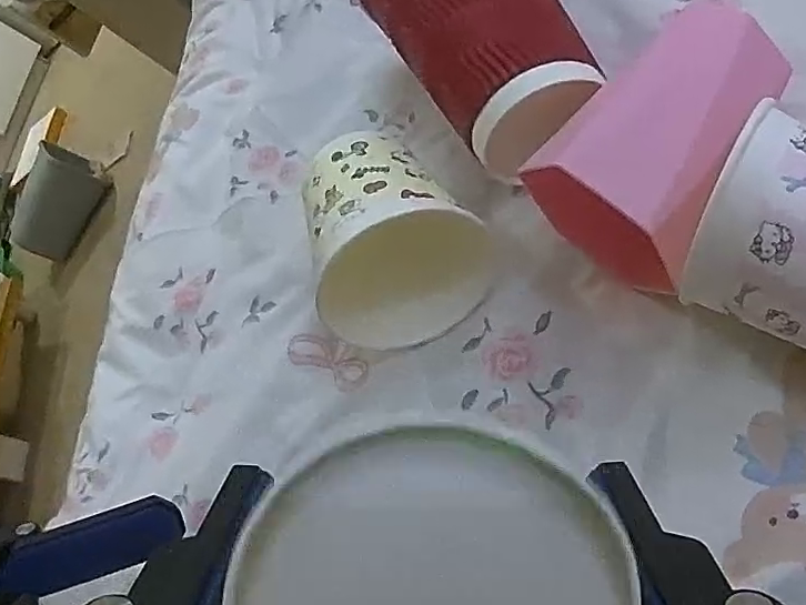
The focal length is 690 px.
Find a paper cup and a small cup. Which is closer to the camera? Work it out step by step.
Paper cup: at (403, 261), depth ≈ 25.3 cm
Small cup: at (804, 251), depth ≈ 16.1 cm
Compare the depths: 16.1 < 25.3
Closer to the camera: small cup
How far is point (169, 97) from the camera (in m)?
1.532
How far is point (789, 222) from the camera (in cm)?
16.1
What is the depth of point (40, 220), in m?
1.438
